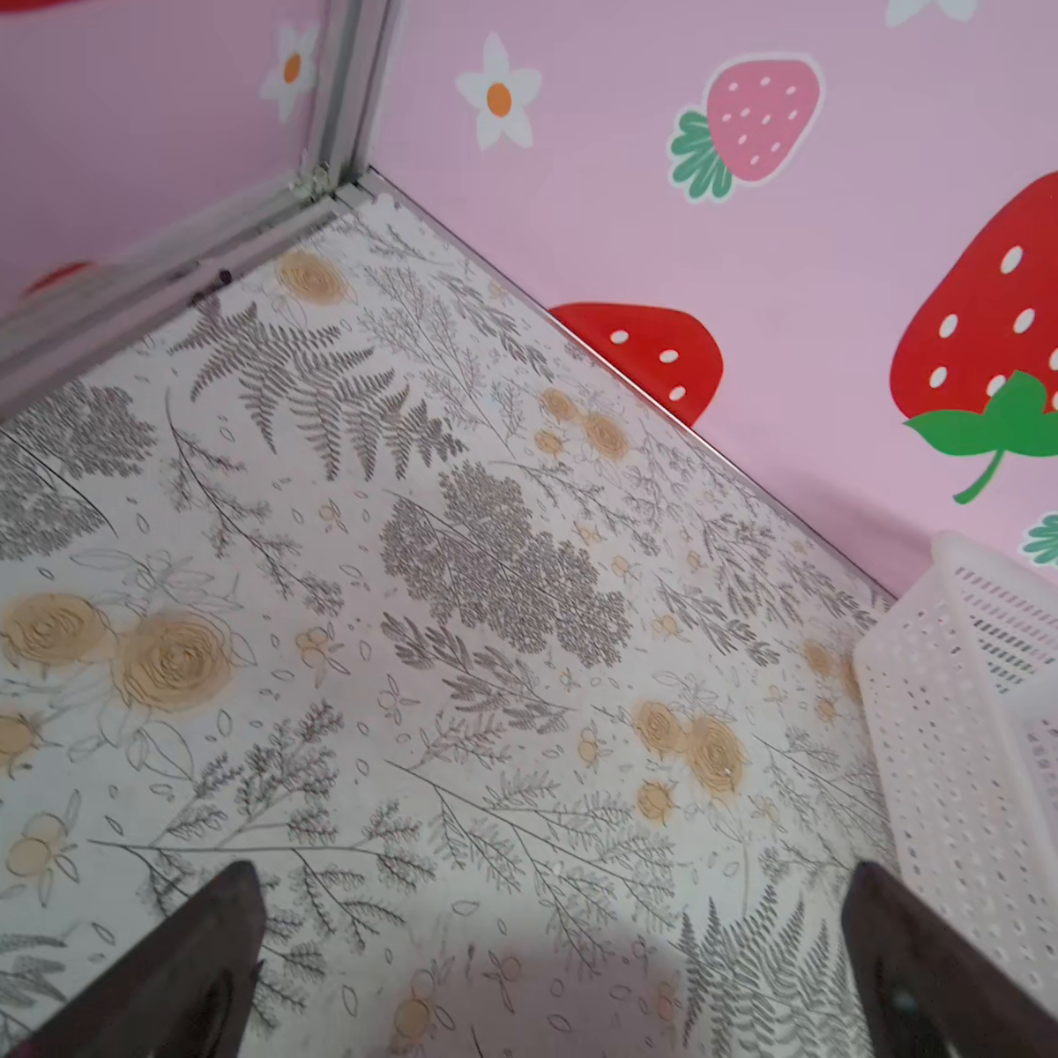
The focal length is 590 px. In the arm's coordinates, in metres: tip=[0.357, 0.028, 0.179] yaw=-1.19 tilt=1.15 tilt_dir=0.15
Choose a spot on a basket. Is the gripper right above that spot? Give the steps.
Basket: at (1031, 821)
Spot straight below the gripper: (338, 969)
Offset right in the image ≈ 0.297 m
Offset up in the image ≈ 0.057 m
Image right, in the arm's axes = (cos(yaw), sin(yaw)) = (cos(-1.19), sin(-1.19)) = (0.372, -0.928)
Image up, in the arm's axes = (-sin(yaw), cos(yaw)) = (0.928, 0.372)
Move = offset right × image right + offset up × image up = 0.297 × (0.372, -0.928) + 0.057 × (0.928, 0.372) = (0.163, -0.254) m
New position = tip + move = (0.357, 0.028) + (0.163, -0.254) = (0.520, -0.226) m
Length of the move = √(0.163² + (-0.254)²) = 0.302 m
Lined up (within 0.02 m)? 0.302 ≥ 0.02, so no
